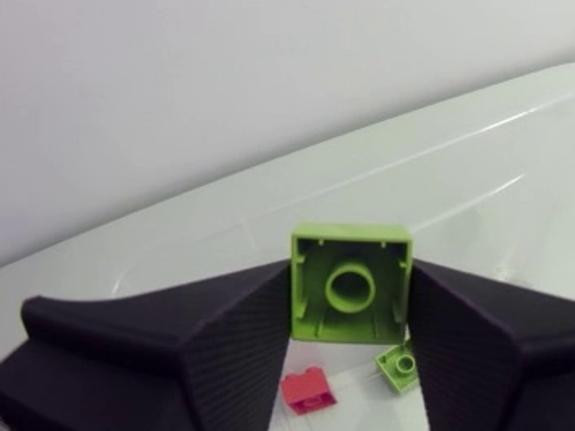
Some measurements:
Tell which is farther away: the point at column 54, row 0 or the point at column 452, row 140.

Farther: the point at column 452, row 140

What depth would a depth sensor at the camera report for the point at column 153, row 222? Use mm.

The point at column 153, row 222 sits about 411 mm away.

What distance is the point at column 177, row 67 from the camera at? Use mm.

327 mm from the camera.

what depth is the point at column 212, row 115 at
Use mm.

The camera is 378 mm from the point at column 212, row 115.

Tell me how far into the scene the point at column 535, row 172 sits, measured from the camera. Use mm.

Its depth is about 326 mm.

Taking depth into account, what's the distance between the point at column 153, row 222 and the point at column 452, row 140? Use mm.

Roughly 360 mm.

